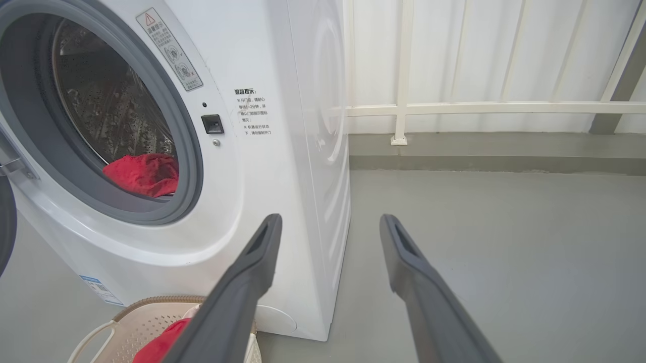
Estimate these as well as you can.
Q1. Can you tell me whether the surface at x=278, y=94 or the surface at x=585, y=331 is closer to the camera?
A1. The surface at x=278, y=94.

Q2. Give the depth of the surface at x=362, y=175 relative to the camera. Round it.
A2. Looks like 1.03 m.

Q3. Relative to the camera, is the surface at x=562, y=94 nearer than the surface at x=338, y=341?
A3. No

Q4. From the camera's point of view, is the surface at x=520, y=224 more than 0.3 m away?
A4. Yes

